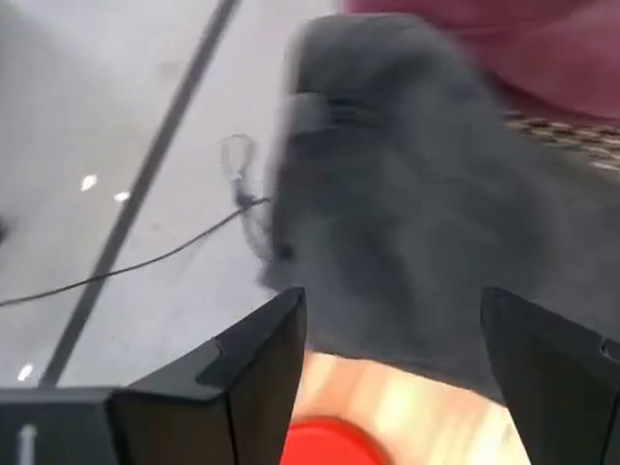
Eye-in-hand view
[INFO] the maroon hat lateral side vs the fingertips: Right.
[INFO] forward gap from the fingertips along the gripper's axis to the maroon hat: 118mm.
[INFO] Tool tip up/down in camera frame to the maroon hat: Up.
